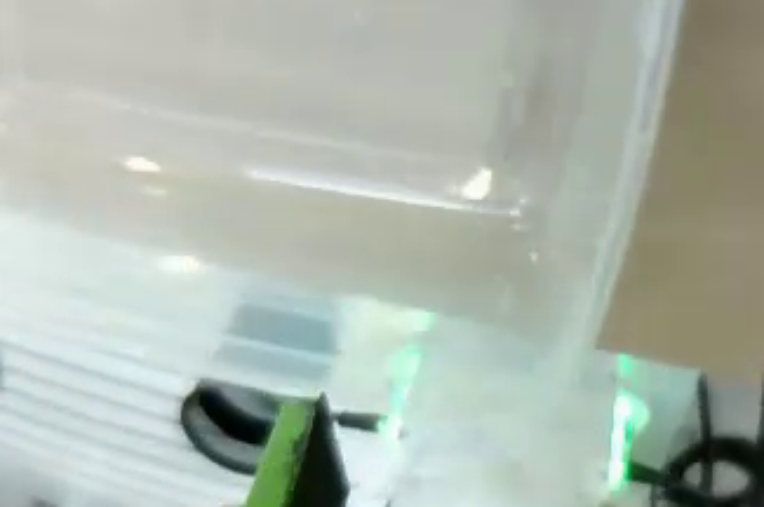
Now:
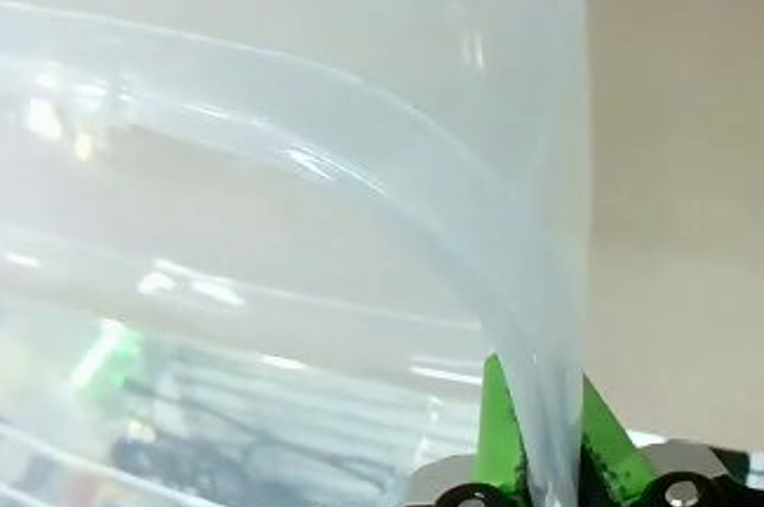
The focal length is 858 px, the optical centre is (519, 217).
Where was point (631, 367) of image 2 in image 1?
[59, 121]
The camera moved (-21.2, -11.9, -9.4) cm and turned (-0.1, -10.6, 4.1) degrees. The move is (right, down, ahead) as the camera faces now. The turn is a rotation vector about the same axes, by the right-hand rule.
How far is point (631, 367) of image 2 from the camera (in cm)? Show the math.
Same point in image 1: (59, 121)
Lens distortion: too large to triangulate
Depth by eye: about 48.7 cm
